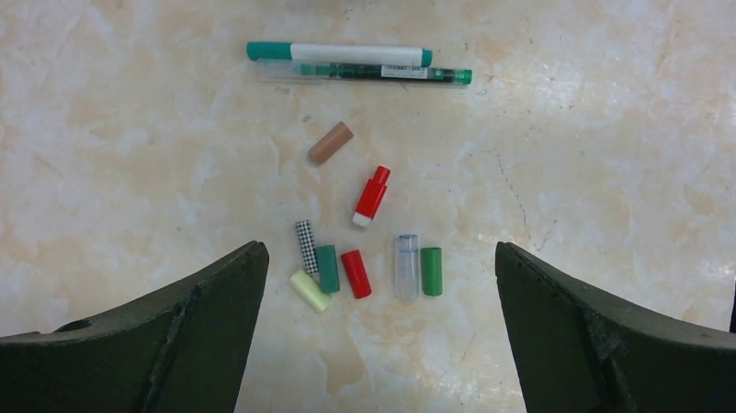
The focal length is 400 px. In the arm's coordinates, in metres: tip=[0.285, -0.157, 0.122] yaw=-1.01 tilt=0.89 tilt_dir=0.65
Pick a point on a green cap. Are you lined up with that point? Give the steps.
Green cap: pixel (431, 253)
Where the gripper would land if lowered straight down: (399, 236)
Error right in the picture ≈ 0.021 m
Error up in the picture ≈ -0.011 m
Picture right, in the arm's axes = (cos(yaw), sin(yaw)) = (cos(-1.01), sin(-1.01)) = (0.532, -0.847)
Picture up, in the arm's axes = (-sin(yaw), cos(yaw)) = (0.847, 0.532)
Move = error right × picture right + error up × picture up = 0.021 × (0.532, -0.847) + (-0.011) × (0.847, 0.532) = (0.002, -0.024) m
Goal = tip + move = (0.285, -0.157) + (0.002, -0.024) = (0.287, -0.181) m
Distance to move = √(0.002² + (-0.024)²) = 0.024 m
Lined up (within 0.02 m)? 0.024 ≥ 0.02, so no
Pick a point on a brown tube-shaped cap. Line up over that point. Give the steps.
Brown tube-shaped cap: pixel (339, 135)
Where the gripper would land if lowered straight down: (399, 236)
Error right in the picture ≈ -0.038 m
Error up in the picture ≈ 0.065 m
Picture right, in the arm's axes = (cos(yaw), sin(yaw)) = (cos(-1.01), sin(-1.01)) = (0.532, -0.847)
Picture up, in the arm's axes = (-sin(yaw), cos(yaw)) = (0.847, 0.532)
Move = error right × picture right + error up × picture up = -0.038 × (0.532, -0.847) + 0.065 × (0.847, 0.532) = (0.035, 0.067) m
Goal = tip + move = (0.285, -0.157) + (0.035, 0.067) = (0.320, -0.090) m
Distance to move = √(0.035² + 0.067²) = 0.076 m
Lined up already (within 0.02 m)? 0.076 ≥ 0.02, so no
